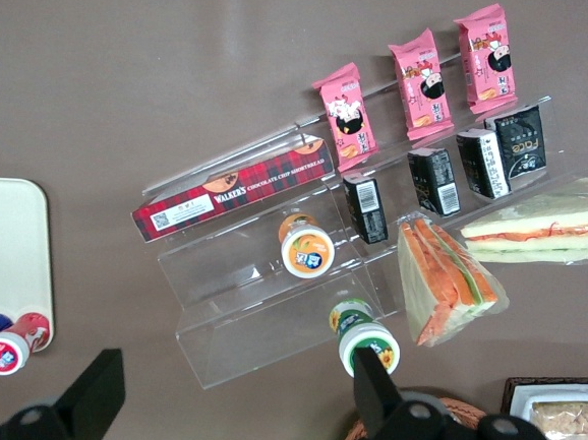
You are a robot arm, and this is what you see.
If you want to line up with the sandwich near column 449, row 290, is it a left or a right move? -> Right
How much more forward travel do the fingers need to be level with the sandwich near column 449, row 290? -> Approx. 19.2 cm
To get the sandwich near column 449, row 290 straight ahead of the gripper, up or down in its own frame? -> Down
